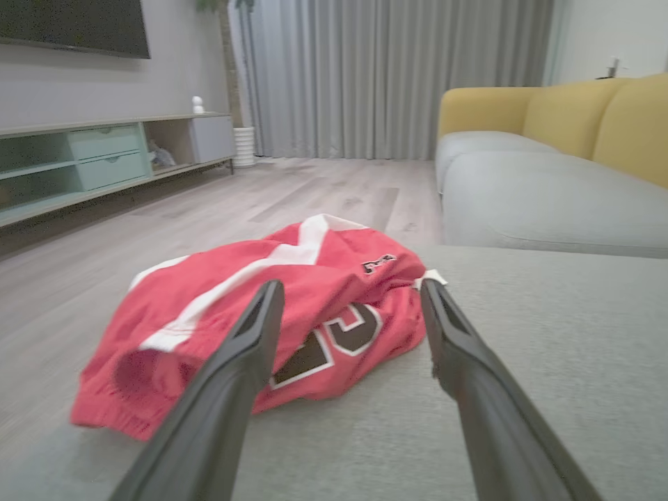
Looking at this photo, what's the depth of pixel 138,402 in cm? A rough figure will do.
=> 20
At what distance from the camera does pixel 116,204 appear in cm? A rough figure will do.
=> 226
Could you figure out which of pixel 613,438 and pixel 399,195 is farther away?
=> pixel 399,195
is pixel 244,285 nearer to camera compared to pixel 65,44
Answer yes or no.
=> yes
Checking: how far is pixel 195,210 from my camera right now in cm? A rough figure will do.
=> 209
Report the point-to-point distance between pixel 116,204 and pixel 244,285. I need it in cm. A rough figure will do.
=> 245
